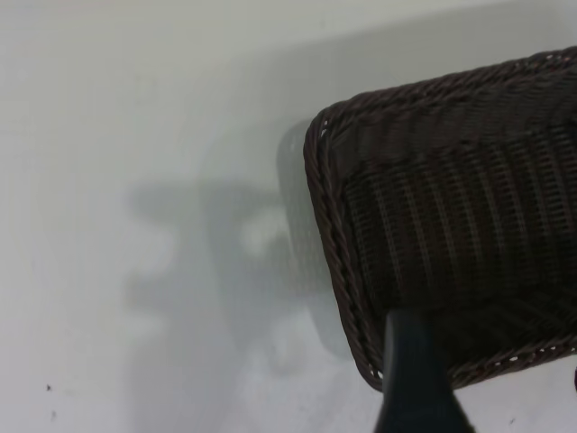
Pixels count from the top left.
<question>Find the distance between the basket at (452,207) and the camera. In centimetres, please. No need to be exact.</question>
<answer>45 cm</answer>
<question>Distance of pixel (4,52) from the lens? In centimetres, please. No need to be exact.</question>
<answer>43 cm</answer>
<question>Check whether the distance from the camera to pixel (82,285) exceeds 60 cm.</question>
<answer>no</answer>
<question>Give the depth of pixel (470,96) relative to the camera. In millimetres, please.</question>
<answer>346 mm</answer>
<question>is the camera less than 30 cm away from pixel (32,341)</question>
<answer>no</answer>
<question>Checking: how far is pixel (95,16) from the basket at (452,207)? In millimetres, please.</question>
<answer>319 mm</answer>
